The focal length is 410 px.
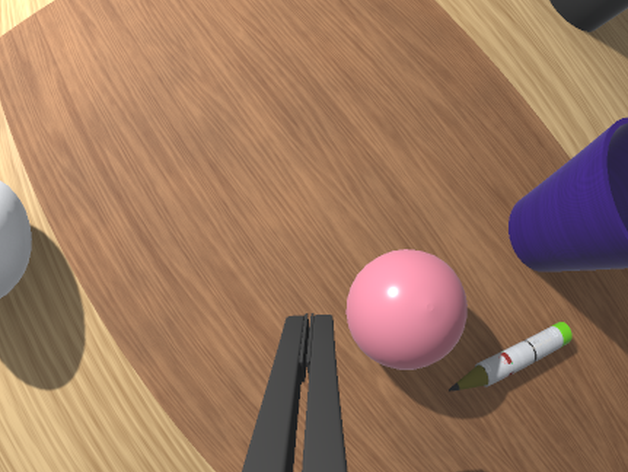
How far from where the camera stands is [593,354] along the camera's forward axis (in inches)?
8.90

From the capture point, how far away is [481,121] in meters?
0.25

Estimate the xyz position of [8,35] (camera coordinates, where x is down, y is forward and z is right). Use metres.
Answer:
(-0.140, 0.222, -0.230)

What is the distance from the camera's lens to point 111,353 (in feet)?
0.64

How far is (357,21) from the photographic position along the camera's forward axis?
0.25 meters

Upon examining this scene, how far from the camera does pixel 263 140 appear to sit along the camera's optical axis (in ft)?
0.75

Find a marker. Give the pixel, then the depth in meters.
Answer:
[516,357], 0.205 meters

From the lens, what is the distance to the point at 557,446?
8.30 inches

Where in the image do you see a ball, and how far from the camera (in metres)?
(407, 309), 0.162 metres

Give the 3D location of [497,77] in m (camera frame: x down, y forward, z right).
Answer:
(-0.112, 0.259, 0.130)

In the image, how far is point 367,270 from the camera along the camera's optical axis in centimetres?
18.3

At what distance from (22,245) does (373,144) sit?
19.9cm

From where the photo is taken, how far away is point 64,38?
0.23 metres

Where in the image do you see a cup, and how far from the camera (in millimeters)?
(589, 217), 155 millimeters
